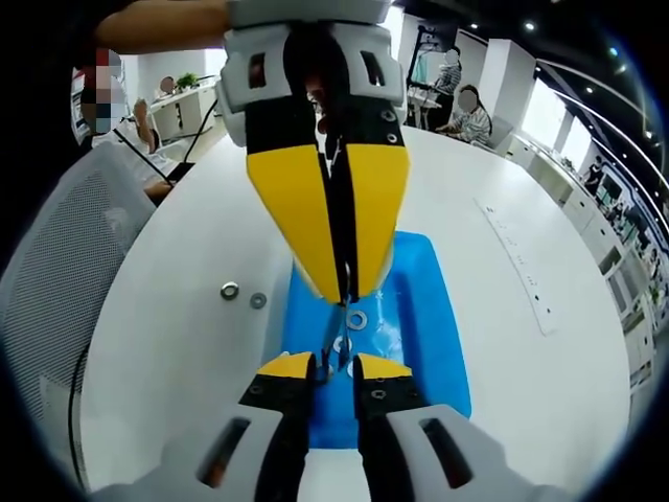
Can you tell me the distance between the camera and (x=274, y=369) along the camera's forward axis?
0.275ft

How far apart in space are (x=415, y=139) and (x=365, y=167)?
0.630 metres

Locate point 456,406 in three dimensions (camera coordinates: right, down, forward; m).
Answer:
(0.081, 0.101, 0.107)

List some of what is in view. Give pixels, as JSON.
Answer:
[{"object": "thin metal tweezers", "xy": [331, 327]}]

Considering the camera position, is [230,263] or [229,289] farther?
[230,263]

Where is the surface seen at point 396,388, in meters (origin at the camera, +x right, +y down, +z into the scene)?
(0.023, 0.051, 0.071)

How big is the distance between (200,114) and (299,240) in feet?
11.591

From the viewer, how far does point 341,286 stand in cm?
6.5

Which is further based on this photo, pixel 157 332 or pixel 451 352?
pixel 157 332

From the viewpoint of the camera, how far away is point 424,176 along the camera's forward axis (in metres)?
0.397

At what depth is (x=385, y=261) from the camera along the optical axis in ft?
0.222

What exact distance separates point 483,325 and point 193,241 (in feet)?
1.159

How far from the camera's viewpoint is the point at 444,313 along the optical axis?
152 millimetres

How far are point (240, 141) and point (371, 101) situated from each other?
4.9 centimetres

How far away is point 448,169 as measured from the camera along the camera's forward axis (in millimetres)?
445

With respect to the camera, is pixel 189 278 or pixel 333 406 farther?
pixel 189 278

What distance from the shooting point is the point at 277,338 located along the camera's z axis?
0.174 meters

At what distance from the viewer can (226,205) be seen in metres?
0.280
